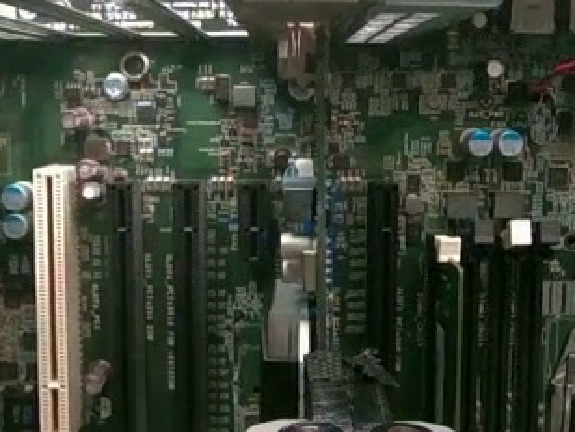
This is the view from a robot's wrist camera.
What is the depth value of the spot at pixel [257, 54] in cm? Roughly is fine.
Close to 23 cm.
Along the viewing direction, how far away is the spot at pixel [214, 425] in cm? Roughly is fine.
The depth is 25 cm.
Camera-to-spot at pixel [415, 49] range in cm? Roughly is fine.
I'd say 23 cm.
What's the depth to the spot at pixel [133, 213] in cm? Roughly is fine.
It's about 23 cm away.
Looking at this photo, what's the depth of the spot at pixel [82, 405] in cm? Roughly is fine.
Estimated at 25 cm.
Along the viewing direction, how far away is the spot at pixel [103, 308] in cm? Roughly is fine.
It's about 24 cm away.
